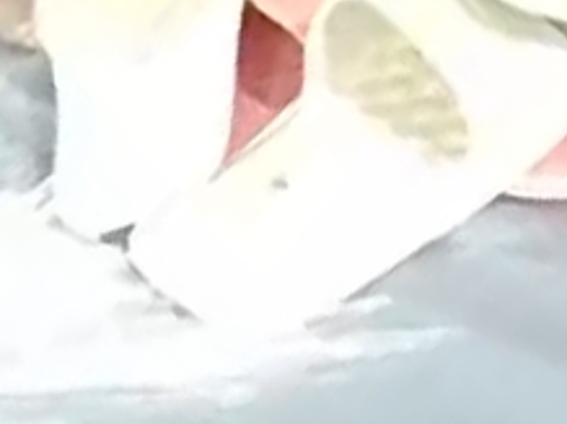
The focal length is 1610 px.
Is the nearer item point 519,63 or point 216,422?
point 216,422

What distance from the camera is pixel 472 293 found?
2.105 feet

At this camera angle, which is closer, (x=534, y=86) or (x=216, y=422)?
(x=216, y=422)

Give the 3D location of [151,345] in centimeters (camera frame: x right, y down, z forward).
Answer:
(-5.0, 5.0, 61.6)

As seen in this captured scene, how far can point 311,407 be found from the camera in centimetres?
59.2

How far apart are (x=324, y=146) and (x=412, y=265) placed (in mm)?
65

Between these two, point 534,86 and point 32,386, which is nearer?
point 32,386

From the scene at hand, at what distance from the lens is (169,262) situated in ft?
2.114

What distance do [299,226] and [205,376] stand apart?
0.087 meters

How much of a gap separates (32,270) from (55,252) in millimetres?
13

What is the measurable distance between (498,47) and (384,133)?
0.064 meters

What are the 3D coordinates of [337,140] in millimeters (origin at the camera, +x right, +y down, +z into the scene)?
(23, -31, 690)

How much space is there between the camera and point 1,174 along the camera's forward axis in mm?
712

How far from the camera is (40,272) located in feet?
2.128

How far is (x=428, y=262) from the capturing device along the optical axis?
66.3 centimetres

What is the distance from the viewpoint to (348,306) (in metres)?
0.644

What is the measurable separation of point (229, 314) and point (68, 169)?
0.115 metres

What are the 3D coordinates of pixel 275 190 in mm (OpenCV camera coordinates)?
(-3, -9, 668)

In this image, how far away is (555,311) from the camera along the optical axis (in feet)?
2.088

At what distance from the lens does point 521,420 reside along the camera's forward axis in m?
0.577

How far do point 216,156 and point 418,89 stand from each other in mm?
93
